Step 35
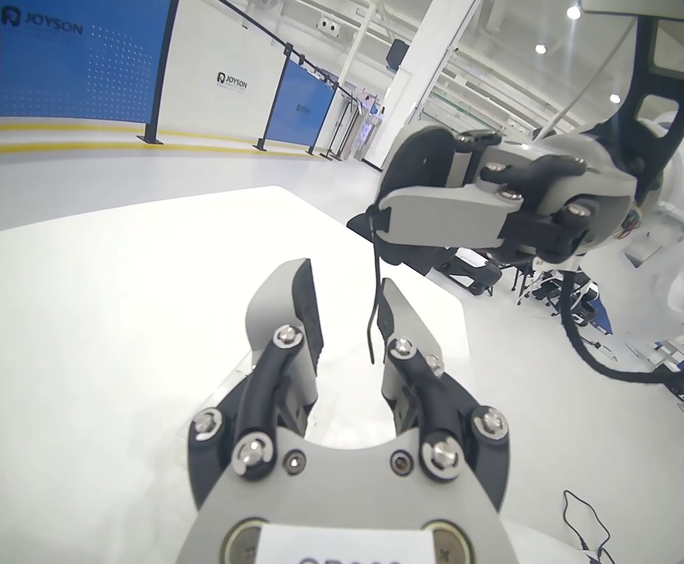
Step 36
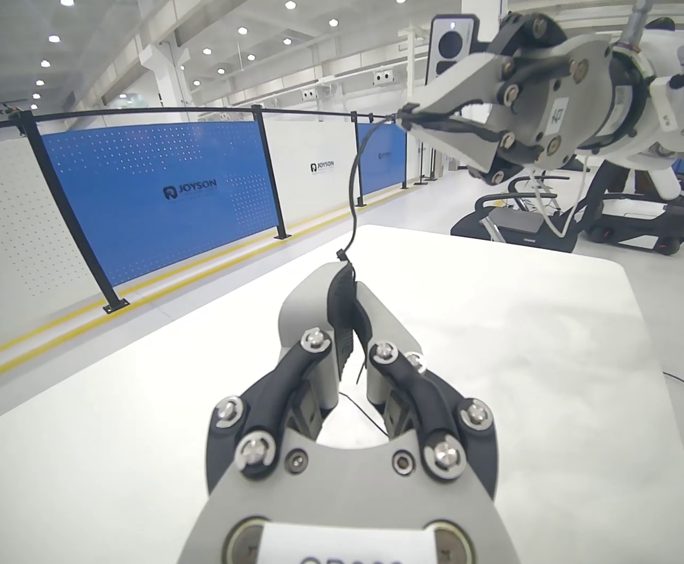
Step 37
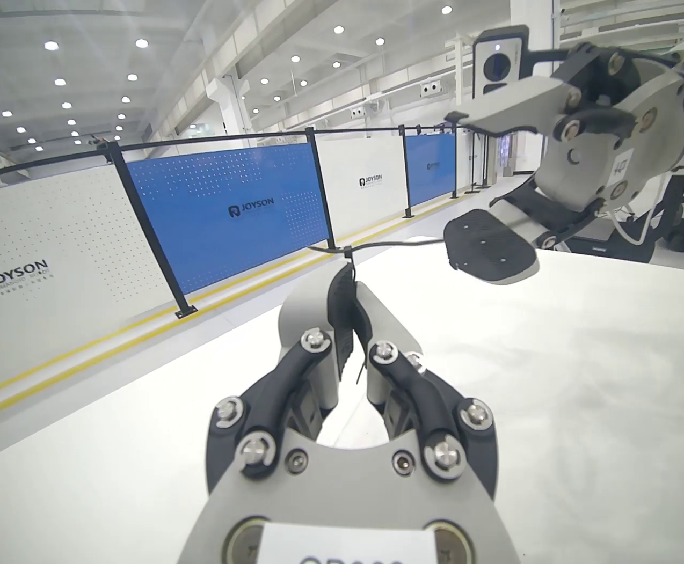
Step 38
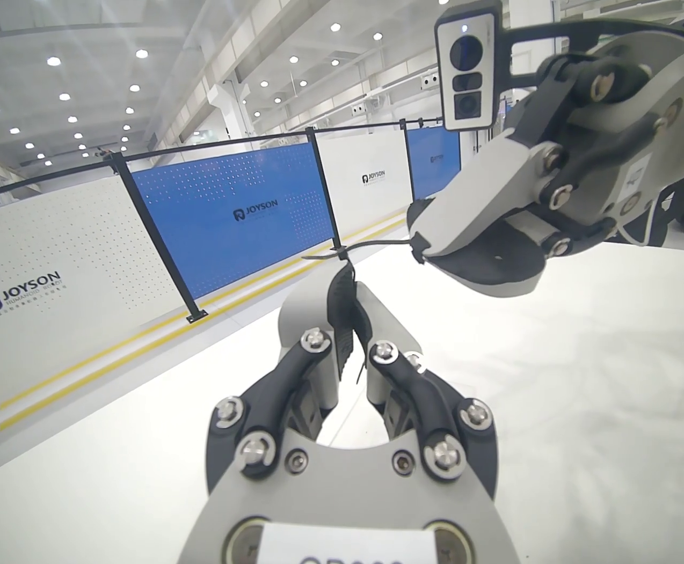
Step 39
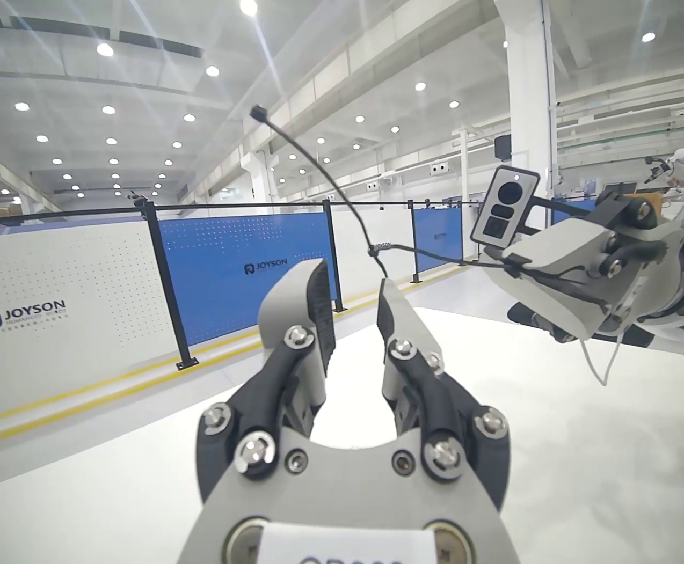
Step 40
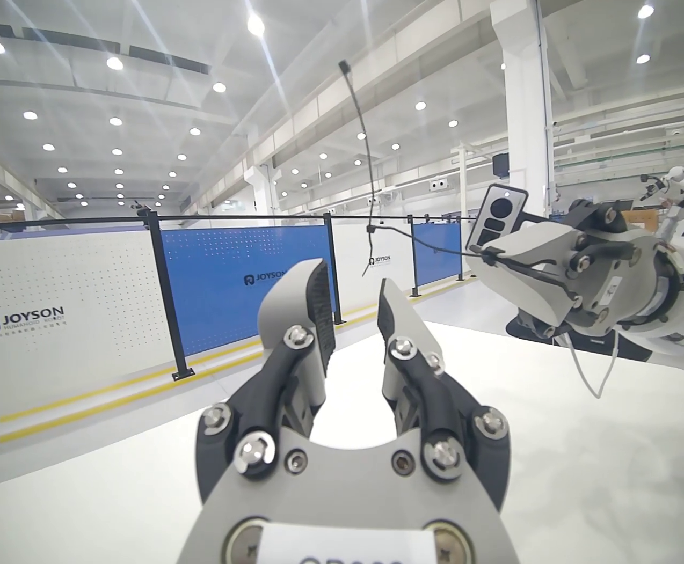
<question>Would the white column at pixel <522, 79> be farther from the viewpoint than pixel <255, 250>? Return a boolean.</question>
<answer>true</answer>
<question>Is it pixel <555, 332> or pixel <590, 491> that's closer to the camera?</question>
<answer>pixel <555, 332></answer>
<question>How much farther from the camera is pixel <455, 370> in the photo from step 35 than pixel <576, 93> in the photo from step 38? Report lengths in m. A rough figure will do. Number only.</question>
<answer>0.3</answer>
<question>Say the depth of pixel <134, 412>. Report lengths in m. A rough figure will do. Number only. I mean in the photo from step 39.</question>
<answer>1.4</answer>
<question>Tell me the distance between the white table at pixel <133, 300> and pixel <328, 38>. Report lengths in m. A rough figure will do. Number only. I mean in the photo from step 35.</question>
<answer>6.1</answer>
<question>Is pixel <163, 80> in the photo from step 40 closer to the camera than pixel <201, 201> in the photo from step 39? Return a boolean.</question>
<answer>true</answer>
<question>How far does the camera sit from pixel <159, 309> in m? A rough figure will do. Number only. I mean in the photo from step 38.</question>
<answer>1.9</answer>
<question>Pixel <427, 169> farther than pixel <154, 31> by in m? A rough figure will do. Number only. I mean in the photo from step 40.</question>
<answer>2.5</answer>
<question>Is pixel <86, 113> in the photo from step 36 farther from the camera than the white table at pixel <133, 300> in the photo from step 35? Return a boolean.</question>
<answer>true</answer>
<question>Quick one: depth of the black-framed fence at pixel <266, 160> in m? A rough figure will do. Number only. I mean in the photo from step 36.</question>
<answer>2.3</answer>
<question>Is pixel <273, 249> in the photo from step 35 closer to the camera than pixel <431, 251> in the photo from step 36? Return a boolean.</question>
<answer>true</answer>
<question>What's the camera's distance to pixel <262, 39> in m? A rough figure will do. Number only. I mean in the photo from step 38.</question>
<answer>4.1</answer>
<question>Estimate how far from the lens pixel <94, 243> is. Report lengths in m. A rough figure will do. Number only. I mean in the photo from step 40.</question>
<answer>1.6</answer>
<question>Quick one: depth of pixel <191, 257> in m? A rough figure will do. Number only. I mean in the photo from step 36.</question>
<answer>2.1</answer>
